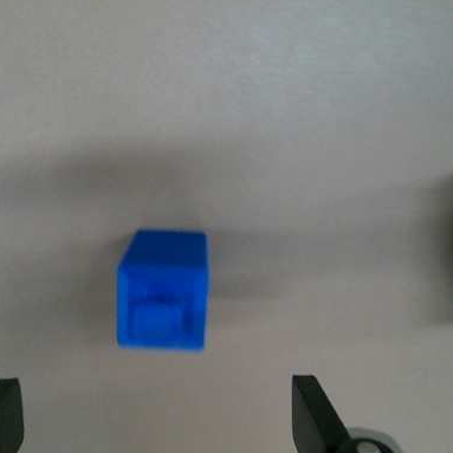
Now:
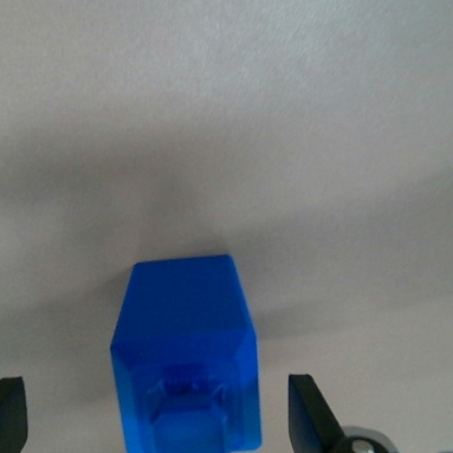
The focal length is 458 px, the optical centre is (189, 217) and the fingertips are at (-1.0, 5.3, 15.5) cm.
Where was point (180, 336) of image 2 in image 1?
[161, 268]
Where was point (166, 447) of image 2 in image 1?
[143, 330]
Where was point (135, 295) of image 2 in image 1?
[136, 245]
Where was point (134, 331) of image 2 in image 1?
[134, 261]
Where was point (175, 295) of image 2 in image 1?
[162, 250]
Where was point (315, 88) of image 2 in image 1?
[277, 126]
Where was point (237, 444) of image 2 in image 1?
[188, 342]
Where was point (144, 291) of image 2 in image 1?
[143, 243]
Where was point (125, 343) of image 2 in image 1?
[128, 266]
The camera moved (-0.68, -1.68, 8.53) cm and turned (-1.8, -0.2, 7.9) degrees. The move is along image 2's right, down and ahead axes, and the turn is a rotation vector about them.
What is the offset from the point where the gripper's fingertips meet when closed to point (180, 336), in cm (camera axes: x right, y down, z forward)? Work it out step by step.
Same point in image 1: (161, 268)
Lens distortion: small
Without the rotation = (161, 268) rotated by (1.8, 0.2, -7.9) degrees = (169, 257)
Parallax in y = 257 − 336 = -79 px
Pixels from centre = 257 − 217 = 40 px
Depth = (focal length × move down − pixels from centre × move ahead) / parallax = (458 × (-1.68) − 40 × 8.53) / (-79) = (-769.44 − 341.2) / (-79) = -1110.64 / (-79) = 14.1 cm
Right of the camera = (x − centre x) × depth / focal length = (180 − 189) × 14.1 / 458 = -0.3 cm
Down from the camera = (y − centre y) × depth / focal length = (336 − 217) × 14.1 / 458 = 3.7 cm
Offset = (right, down, depth) − fingertips = (-0.3, 3.7, 14.1) − (-1.0, 5.3, 15.5) = (0.7, -1.6, -1.4) cm
Would closing now pinch that exact spot? maybe
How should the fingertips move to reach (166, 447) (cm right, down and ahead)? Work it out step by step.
Same point in image 1: (143, 330)
Lens distortion: small
Without the rotation = (143, 330) rotated by (1.8, 0.2, -7.9) degrees = (160, 320)
Parallax in y = 320 − 447 = -127 px
Pixels from centre = 320 − 217 = 103 px
Depth = (focal length × move down − pixels from centre × move ahead) / parallax = (458 × (-1.68) − 103 × 8.53) / (-127) = (-769.44 − 878.59) / (-127) = -1648.03 / (-127) = 13.0 cm
Right of the camera = (x − centre x) × depth / focal length = (166 − 189) × 13.0 / 458 = -0.7 cm
Down from the camera = (y − centre y) × depth / focal length = (447 − 217) × 13.0 / 458 = 6.5 cm
Offset = (right, down, depth) − fingertips = (-0.7, 6.5, 13.0) − (-1.0, 5.3, 15.5) = (0.3, 1.2, -2.5) cm
Would closing now pinch that exact spot? maybe
